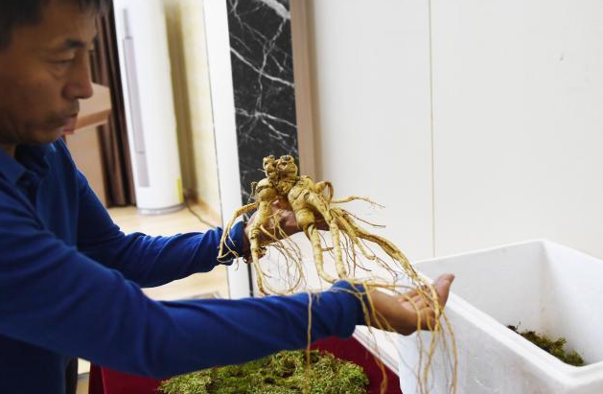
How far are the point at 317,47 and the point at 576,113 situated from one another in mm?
1630

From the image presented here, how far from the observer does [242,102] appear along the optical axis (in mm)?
2656

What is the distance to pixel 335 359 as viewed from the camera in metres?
1.38

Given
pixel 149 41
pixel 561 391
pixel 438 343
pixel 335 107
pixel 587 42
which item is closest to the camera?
pixel 561 391

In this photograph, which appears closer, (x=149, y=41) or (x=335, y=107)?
(x=335, y=107)

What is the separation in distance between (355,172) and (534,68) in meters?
1.16

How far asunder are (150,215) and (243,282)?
9.36ft

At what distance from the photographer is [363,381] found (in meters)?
1.27

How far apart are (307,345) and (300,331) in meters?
0.02

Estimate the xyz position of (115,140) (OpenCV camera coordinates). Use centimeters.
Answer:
(-182, -56, 580)

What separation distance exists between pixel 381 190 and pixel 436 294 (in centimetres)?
137

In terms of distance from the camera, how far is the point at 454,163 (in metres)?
1.67

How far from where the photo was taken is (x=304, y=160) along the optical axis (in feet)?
9.27

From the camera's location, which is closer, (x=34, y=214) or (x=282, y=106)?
(x=34, y=214)

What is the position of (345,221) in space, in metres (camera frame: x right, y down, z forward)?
(0.09, 0.05, 1.10)

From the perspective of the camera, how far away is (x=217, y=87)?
294 cm

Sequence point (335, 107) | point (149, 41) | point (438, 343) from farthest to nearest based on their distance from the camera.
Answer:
point (149, 41) > point (335, 107) > point (438, 343)

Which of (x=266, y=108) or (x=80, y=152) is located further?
(x=80, y=152)

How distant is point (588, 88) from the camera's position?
3.87 feet

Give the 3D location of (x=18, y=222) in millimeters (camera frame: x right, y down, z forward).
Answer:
(-334, 31, 706)

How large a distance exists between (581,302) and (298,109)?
1833mm

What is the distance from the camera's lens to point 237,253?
1236 mm

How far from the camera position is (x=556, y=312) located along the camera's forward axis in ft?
4.04
